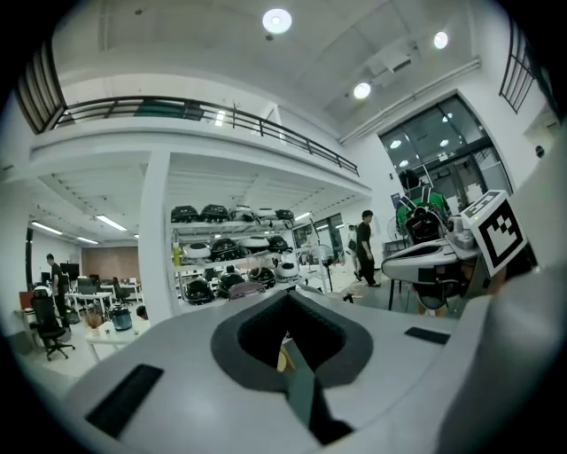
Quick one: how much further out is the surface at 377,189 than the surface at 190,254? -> It's 9.4 feet deeper.
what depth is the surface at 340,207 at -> It's roughly 16.8 feet from the lens.
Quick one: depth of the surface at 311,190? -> Close to 11.8 feet.
